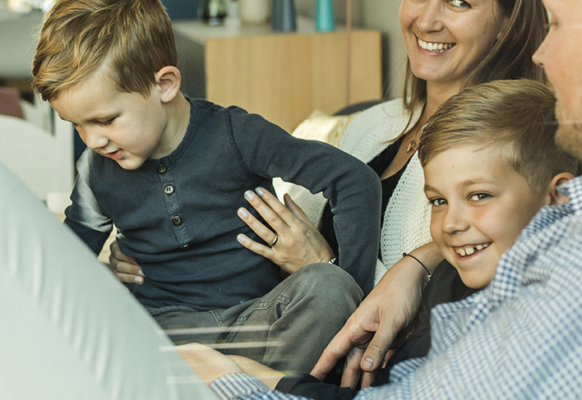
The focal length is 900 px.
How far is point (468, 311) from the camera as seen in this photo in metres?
0.72

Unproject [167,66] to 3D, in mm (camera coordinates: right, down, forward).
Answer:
(-101, -110, 728)

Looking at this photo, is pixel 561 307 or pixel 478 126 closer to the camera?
pixel 561 307

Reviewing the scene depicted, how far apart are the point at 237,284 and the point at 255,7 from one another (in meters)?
0.45

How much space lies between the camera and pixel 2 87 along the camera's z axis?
0.82m

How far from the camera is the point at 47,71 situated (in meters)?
0.74

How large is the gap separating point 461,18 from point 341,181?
185mm

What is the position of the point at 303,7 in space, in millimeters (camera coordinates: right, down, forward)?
(16, -255, 1190)

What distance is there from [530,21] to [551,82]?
69 mm

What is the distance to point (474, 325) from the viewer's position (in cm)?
68

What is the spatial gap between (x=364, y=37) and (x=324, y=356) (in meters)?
0.34

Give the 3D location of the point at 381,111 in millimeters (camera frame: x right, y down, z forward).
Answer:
(85, -84, 855)

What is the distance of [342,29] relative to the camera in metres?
1.00

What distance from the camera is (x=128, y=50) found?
2.34 ft

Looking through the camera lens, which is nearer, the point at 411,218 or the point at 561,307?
the point at 561,307

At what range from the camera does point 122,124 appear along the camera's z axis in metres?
0.71

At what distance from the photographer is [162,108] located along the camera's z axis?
2.37 ft

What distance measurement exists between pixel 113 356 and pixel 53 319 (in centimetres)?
5

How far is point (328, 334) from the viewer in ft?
2.52

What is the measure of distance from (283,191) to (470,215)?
15cm
